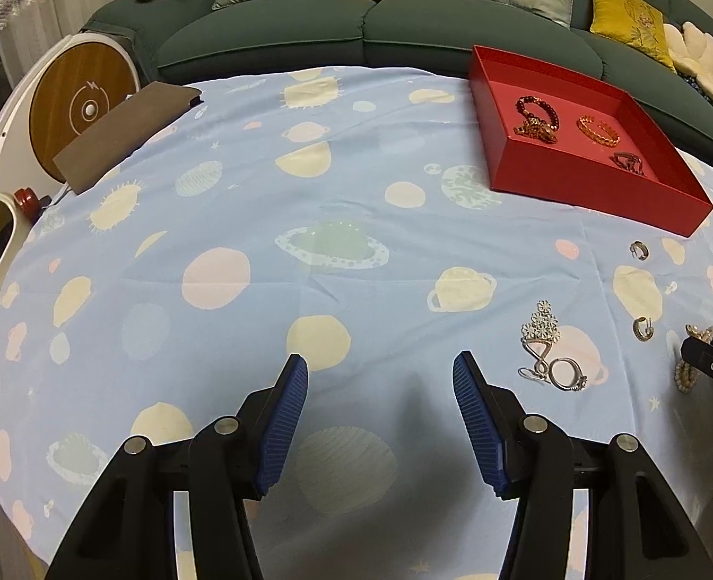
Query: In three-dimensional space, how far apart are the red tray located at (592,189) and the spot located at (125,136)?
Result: 0.49m.
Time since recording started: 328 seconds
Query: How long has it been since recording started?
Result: It has been 328 seconds since recording started.
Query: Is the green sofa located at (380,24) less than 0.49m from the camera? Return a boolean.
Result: False
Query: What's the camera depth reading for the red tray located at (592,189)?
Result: 0.20m.
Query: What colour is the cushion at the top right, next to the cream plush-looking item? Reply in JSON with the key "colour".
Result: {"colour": "yellow"}
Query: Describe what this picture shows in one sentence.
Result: A black two-fingered gripper is held over a cloth with a planet pattern, where pieces of jewellery lie on the cloth and in an open box, with a sofa behind.
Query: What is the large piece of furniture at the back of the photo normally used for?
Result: It is normally used for sitting or lounging on.
